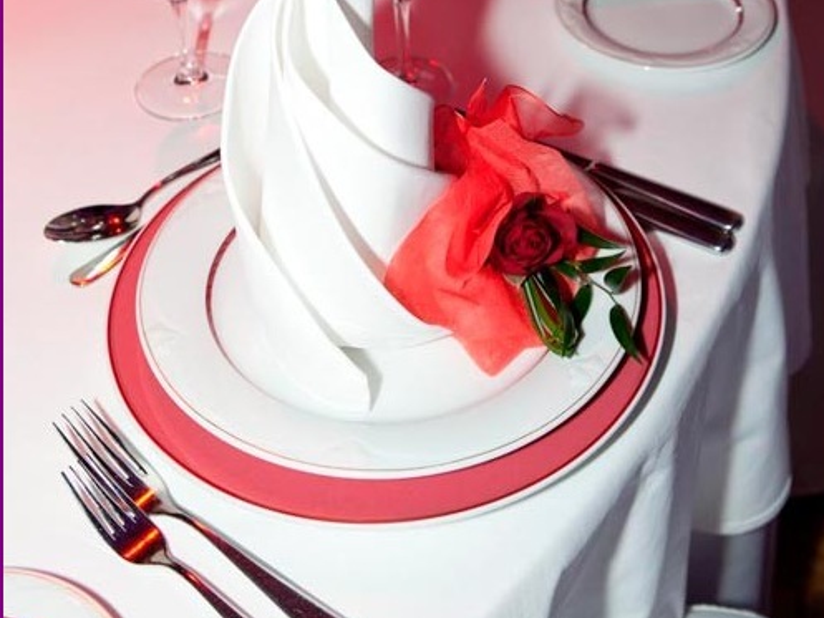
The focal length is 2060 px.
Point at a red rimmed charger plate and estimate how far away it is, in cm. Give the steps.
Location: (352, 489)
Edges: (138, 420), (620, 424)
Size in the image = sqrt((620 - 138)^2 + (424 - 420)^2) = 482 px
True size: about 25.5 cm
Distance from the camera = focal length * true size / size in the image = 2060 * 25.5 / 482 = 109.0 cm
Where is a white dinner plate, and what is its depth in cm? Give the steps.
Location: (410, 393)
Edges: (141, 323), (564, 418)
Size in the image = sqrt((564 - 141)^2 + (418 - 323)^2) = 434 px
True size: about 23.7 cm
Distance from the camera = focal length * true size / size in the image = 2060 * 23.7 / 434 = 112.5 cm
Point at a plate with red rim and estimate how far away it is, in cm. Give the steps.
Location: (348, 438)
Edges: (115, 373), (612, 433)
Size in the image = sqrt((612 - 115)^2 + (433 - 373)^2) = 501 px
True size: about 26.7 cm
Distance from the camera = focal length * true size / size in the image = 2060 * 26.7 / 501 = 109.8 cm
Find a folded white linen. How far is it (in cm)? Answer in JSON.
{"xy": [322, 166], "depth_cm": 110.6}
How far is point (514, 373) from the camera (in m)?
1.13
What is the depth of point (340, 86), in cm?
110.6
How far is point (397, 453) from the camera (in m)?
1.09
